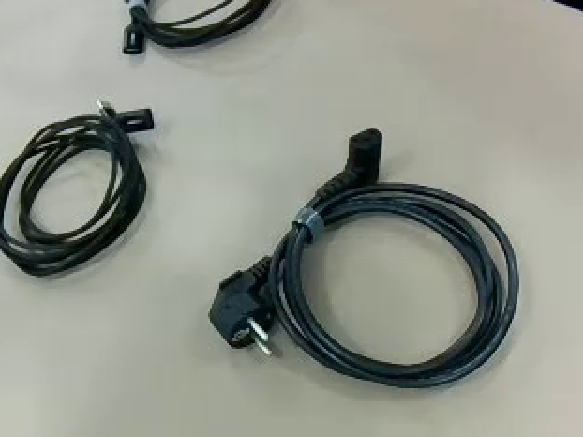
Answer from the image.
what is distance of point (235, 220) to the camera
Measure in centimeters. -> I'd say 49.4 cm.
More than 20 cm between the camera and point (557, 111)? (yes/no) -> yes
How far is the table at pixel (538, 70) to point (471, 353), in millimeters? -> Roughly 244 mm in a straight line.
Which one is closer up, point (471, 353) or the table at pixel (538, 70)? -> point (471, 353)
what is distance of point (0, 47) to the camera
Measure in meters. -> Around 0.686 m.
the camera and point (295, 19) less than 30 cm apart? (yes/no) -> no
